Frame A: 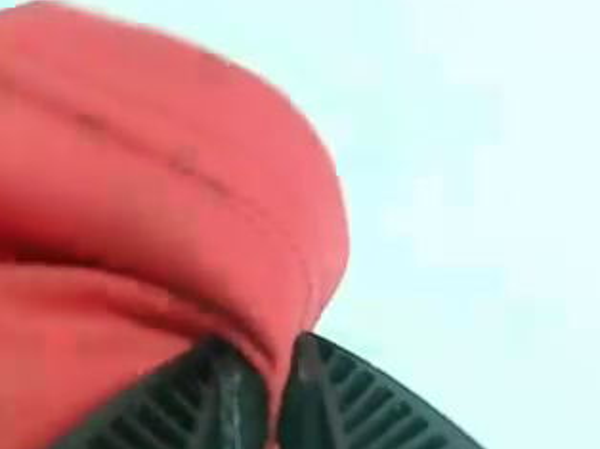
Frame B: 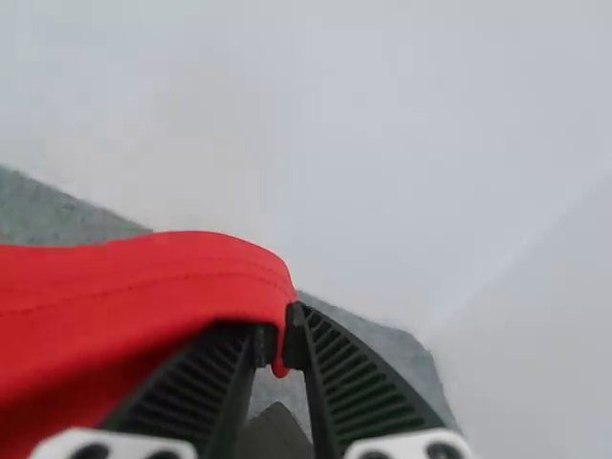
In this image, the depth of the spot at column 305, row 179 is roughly 49.3 cm.
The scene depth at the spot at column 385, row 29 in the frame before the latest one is 46.1 cm.
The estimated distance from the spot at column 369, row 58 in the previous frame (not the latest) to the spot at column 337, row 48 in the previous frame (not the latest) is 1.9 cm.
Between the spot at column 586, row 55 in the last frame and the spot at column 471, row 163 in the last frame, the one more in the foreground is the spot at column 586, row 55 in the last frame.
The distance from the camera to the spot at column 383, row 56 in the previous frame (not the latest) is 46.9 cm.
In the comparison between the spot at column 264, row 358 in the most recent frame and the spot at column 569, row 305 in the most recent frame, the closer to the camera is the spot at column 264, row 358 in the most recent frame.
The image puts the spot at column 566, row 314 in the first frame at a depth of 49.6 cm.
